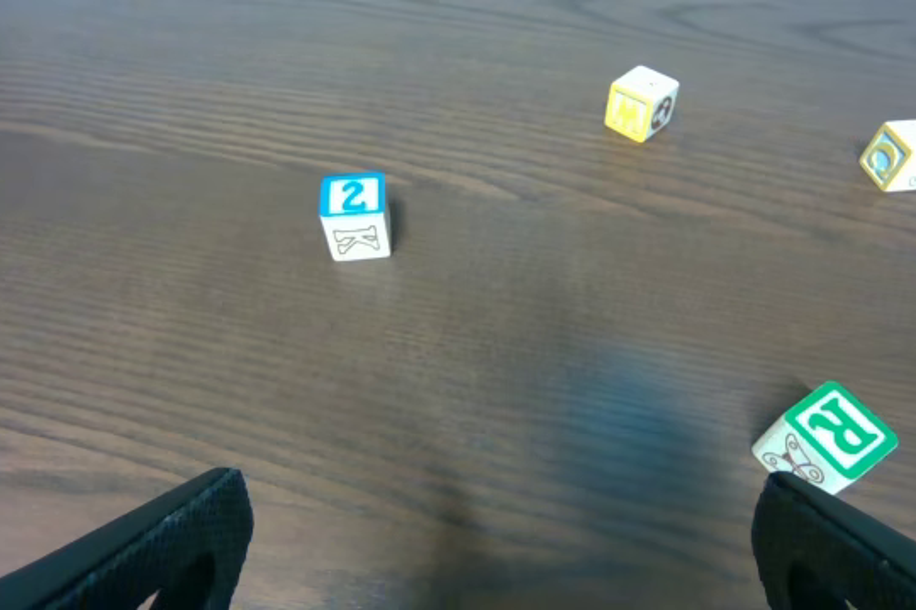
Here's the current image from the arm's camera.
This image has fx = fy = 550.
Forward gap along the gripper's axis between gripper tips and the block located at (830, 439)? approx. 3.2 inches
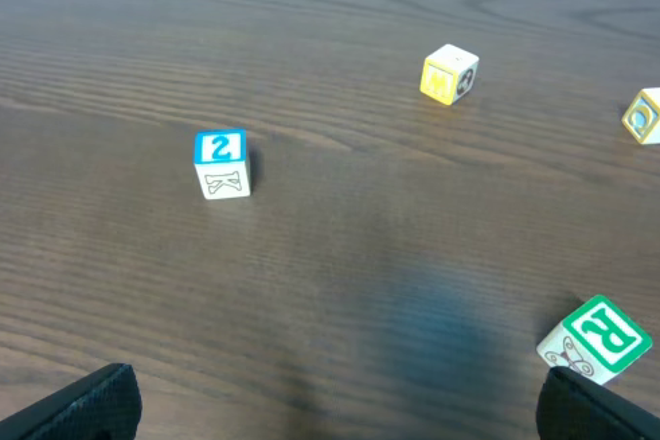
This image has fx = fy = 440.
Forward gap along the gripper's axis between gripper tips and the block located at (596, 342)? approx. 3.2 inches
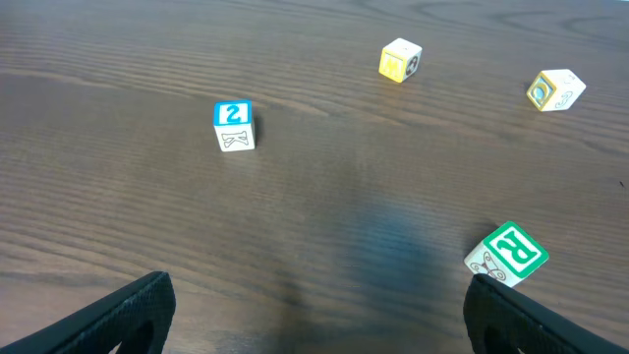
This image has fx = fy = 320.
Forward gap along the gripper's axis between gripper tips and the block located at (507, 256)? approx. 3.2 inches
